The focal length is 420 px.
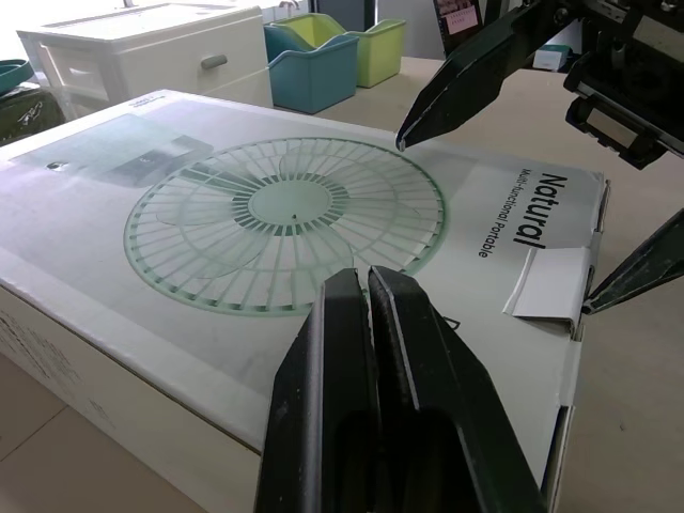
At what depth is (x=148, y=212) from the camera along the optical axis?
0.144 meters

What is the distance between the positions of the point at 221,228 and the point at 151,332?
0.147 ft

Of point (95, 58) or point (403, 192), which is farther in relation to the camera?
point (95, 58)

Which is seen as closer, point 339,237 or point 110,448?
point 339,237

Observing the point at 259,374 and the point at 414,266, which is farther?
the point at 414,266

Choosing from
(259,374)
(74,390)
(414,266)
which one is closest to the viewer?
(259,374)

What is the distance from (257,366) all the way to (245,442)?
16mm

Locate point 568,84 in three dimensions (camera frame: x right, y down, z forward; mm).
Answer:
(87, -66, 160)

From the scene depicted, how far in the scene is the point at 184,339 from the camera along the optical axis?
0.099 m

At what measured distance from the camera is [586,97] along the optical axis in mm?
158

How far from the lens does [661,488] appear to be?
0.148m

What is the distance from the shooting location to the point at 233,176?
0.164 m

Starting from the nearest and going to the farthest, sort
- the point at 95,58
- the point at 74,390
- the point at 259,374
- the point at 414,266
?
the point at 259,374 < the point at 414,266 < the point at 74,390 < the point at 95,58

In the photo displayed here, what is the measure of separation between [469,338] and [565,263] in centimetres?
4.0

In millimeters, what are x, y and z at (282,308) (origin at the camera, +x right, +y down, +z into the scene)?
(-15, 14, 107)

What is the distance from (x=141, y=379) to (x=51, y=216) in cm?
8.5

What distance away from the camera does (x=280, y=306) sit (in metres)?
0.107

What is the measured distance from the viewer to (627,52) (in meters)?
0.139

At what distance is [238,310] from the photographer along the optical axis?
107mm

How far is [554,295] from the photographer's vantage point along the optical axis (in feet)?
0.346

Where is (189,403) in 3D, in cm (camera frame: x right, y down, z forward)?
(-3.2, 3.1, 8.7)

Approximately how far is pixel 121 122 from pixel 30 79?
0.211 meters

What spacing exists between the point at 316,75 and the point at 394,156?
299mm
